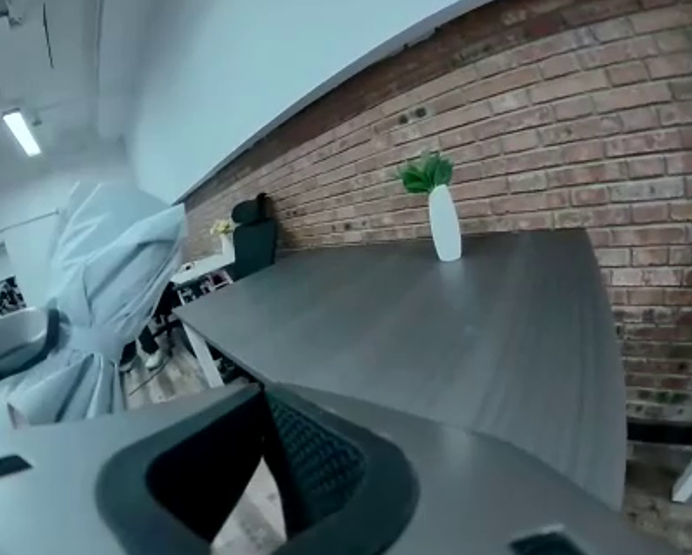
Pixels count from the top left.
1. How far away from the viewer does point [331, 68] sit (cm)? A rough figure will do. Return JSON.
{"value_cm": 80}
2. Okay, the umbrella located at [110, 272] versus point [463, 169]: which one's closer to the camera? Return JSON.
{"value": "umbrella located at [110, 272]"}
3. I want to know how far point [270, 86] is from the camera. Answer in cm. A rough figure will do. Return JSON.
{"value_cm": 98}
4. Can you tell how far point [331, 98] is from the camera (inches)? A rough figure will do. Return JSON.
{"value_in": 39}
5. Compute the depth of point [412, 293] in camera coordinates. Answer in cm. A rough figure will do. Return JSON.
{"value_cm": 63}
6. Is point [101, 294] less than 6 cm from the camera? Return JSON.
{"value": false}
